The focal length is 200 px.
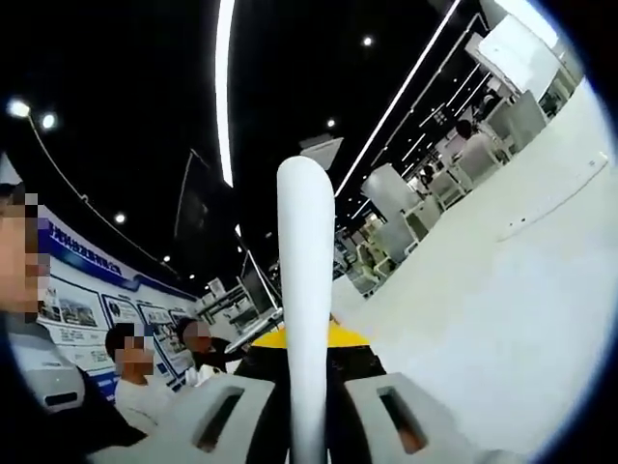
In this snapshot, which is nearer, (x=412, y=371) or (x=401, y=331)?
(x=412, y=371)

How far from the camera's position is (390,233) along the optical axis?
2.318 meters

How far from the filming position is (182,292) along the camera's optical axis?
390.2cm

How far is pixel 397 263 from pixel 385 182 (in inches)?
197.14

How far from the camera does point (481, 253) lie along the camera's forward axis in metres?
0.275

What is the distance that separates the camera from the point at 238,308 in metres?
4.371

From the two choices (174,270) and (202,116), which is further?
(174,270)

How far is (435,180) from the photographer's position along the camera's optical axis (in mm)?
2833

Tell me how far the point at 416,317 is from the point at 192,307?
513.6 cm

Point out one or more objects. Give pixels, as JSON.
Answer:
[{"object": "pale floor", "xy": [502, 290]}]

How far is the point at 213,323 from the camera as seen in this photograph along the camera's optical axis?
418.8 cm

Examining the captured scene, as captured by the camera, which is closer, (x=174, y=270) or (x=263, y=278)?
(x=263, y=278)

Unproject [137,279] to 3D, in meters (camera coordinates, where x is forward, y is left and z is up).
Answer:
(2.200, 2.603, -0.684)

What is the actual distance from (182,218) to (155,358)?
6.316 feet

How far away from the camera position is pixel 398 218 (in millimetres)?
2166

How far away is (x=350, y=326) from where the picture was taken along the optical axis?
1.664 feet

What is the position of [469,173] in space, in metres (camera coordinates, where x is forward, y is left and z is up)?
(1.547, -1.655, 0.632)

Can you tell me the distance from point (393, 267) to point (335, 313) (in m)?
1.042
